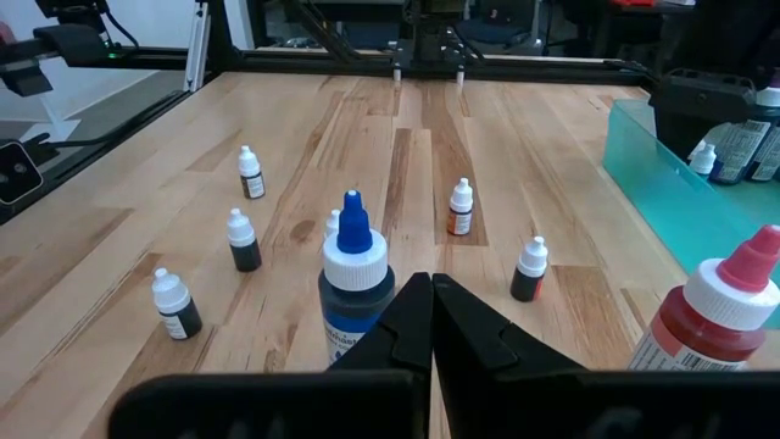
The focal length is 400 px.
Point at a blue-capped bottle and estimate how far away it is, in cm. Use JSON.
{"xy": [356, 276], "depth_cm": 16.3}
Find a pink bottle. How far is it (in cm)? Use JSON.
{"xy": [705, 333], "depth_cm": 15.5}
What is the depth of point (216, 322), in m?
0.254
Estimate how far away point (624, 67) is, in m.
0.712
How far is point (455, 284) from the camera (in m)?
0.097
